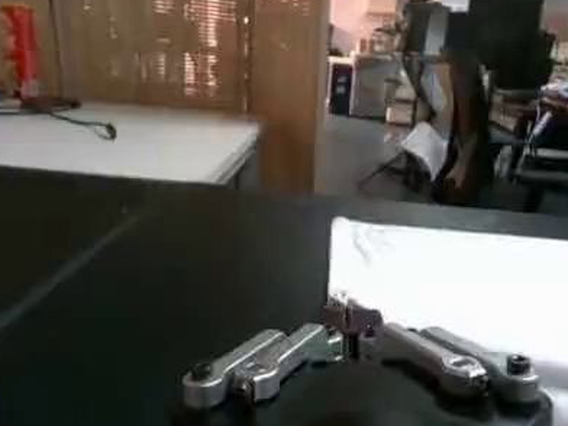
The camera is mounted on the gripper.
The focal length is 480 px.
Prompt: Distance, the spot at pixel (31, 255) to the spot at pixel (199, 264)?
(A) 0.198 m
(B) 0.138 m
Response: B

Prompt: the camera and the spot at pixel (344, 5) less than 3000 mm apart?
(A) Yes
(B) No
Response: B

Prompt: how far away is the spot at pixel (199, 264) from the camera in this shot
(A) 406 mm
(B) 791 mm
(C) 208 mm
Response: A

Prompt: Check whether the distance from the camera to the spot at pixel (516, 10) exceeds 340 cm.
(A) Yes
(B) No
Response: B

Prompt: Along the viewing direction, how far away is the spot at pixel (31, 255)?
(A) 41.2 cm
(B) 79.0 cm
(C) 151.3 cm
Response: A

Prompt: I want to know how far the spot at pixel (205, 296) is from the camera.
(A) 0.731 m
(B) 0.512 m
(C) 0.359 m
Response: C

